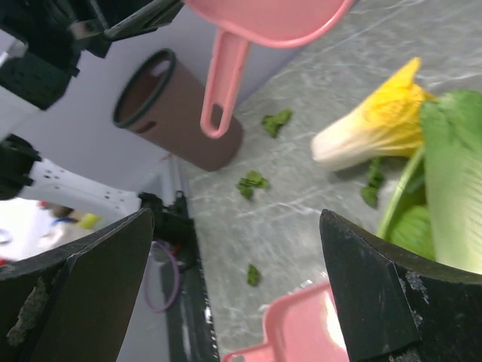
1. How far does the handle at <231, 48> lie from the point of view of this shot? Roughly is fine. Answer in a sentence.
From where the picture was taken, the handle at <231, 48> is about 0.18m away.
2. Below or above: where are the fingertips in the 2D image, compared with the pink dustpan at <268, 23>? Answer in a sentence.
In the 2D image, the fingertips are below the pink dustpan at <268, 23>.
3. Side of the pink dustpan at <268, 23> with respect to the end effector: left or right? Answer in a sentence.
To reach the pink dustpan at <268, 23>, the hand has to go right.
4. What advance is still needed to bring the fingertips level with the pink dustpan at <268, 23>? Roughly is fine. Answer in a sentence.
Along where the gripper points, the separation between its tips and the pink dustpan at <268, 23> is 0.09m.
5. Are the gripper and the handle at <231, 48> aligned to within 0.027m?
no
